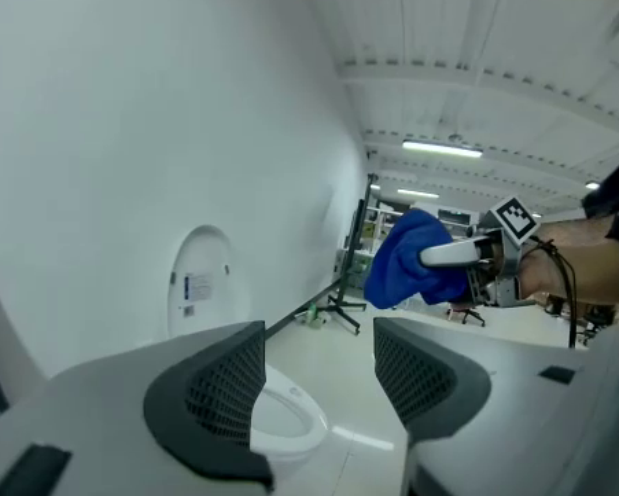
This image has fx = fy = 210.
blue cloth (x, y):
(x=411, y=258)
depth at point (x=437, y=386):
1.7 inches
